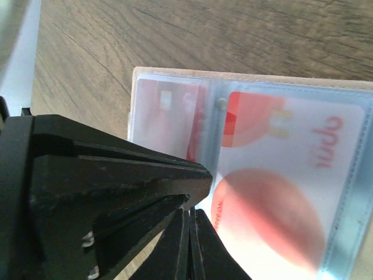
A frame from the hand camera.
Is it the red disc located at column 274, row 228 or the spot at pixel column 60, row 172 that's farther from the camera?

the red disc located at column 274, row 228

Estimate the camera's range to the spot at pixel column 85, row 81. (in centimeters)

24.1 centimeters

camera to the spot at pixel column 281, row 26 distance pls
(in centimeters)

9.9 centimeters

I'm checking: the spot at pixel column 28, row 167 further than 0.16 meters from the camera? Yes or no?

no

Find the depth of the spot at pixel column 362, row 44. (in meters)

0.080 meters

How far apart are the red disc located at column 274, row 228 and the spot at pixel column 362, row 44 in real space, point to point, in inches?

3.1 inches

